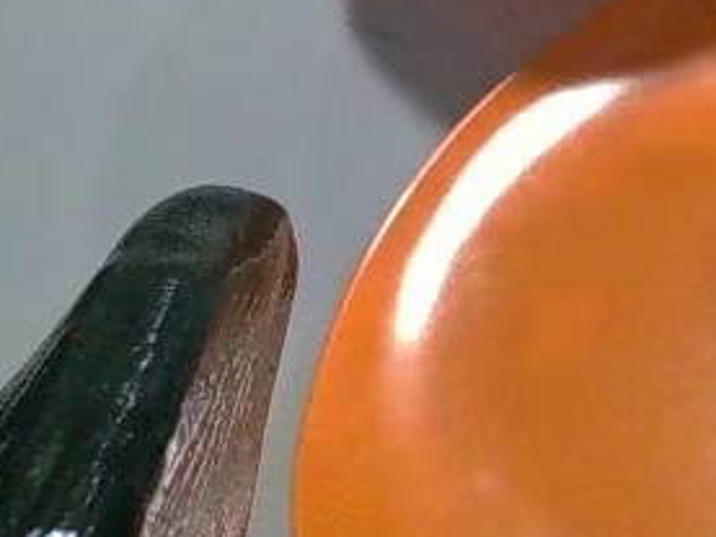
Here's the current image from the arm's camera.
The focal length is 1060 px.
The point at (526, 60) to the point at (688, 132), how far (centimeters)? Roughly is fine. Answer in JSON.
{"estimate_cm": 5}
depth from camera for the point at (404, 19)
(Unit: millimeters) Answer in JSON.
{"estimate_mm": 334}
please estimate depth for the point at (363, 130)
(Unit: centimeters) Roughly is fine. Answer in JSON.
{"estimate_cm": 30}
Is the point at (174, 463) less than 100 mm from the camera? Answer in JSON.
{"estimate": true}
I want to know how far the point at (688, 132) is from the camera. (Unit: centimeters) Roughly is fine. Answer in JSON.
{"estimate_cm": 27}
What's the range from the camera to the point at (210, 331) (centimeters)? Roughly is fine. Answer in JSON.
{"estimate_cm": 8}
